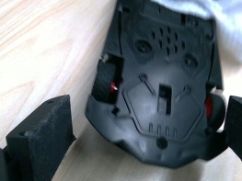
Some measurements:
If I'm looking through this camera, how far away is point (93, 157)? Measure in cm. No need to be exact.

11

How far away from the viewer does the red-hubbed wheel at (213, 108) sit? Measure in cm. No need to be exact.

9

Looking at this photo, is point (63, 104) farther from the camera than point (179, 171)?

No.

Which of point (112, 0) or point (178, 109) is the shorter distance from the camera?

point (178, 109)

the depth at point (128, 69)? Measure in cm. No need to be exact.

9

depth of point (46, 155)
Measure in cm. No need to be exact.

7

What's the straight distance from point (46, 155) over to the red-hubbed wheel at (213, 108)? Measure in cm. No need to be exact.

7

